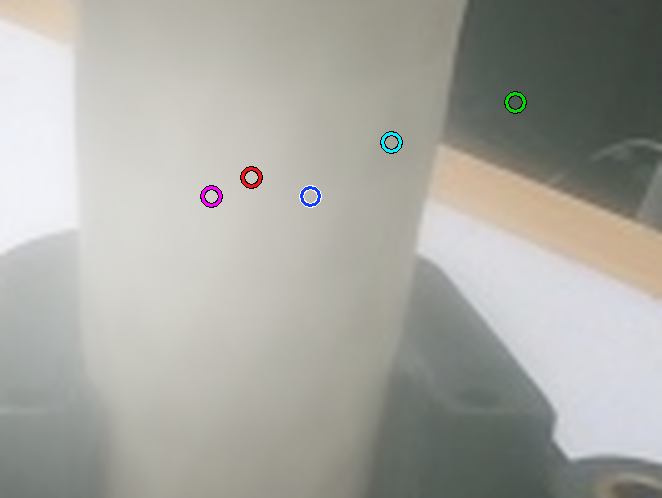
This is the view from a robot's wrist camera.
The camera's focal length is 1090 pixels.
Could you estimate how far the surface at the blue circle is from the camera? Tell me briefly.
Depth: 7.1 cm.

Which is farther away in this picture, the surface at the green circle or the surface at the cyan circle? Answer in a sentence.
The surface at the green circle is the more distant one.

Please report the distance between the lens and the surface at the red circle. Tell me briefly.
6.9 cm, roughly.

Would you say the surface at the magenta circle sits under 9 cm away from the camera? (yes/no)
yes

